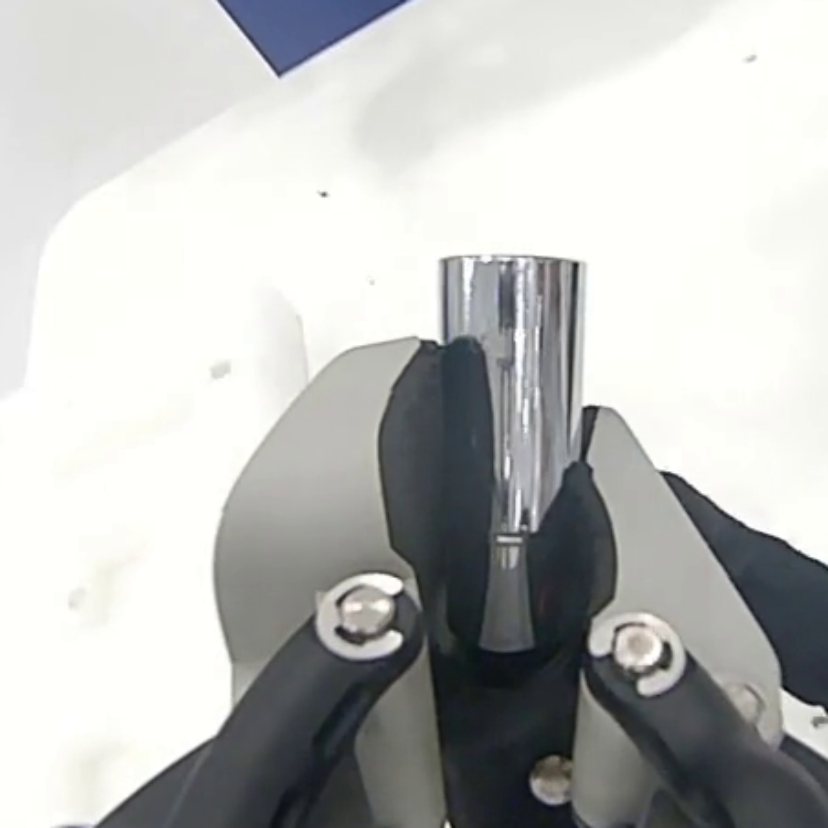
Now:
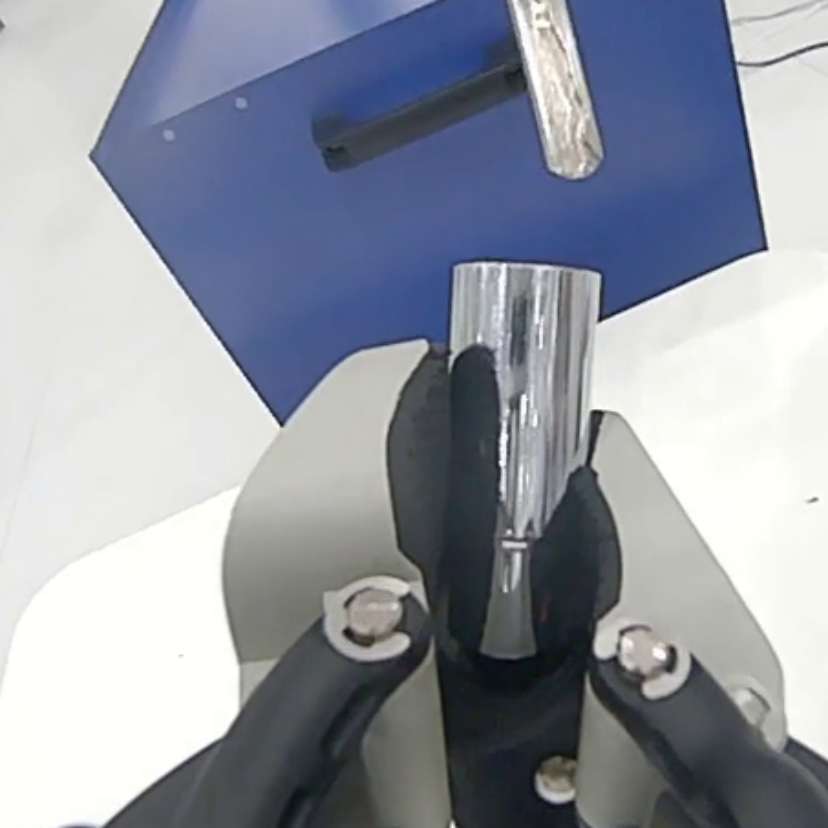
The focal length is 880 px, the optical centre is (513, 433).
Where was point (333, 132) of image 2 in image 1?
out of view
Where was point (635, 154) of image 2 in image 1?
out of view
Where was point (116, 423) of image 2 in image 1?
[148, 122]
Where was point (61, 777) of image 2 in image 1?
[88, 361]
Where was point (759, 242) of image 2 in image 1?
out of view
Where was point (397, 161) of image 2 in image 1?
out of view
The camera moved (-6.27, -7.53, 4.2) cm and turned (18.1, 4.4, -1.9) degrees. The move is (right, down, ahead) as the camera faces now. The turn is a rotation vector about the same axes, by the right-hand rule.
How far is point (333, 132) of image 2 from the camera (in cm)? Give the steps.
Match in image 1: out of view, so can't triangulate
Depth ≈ 54.0 cm
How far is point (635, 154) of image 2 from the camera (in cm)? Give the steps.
Match in image 1: out of view, so can't triangulate
Depth ≈ 60.0 cm
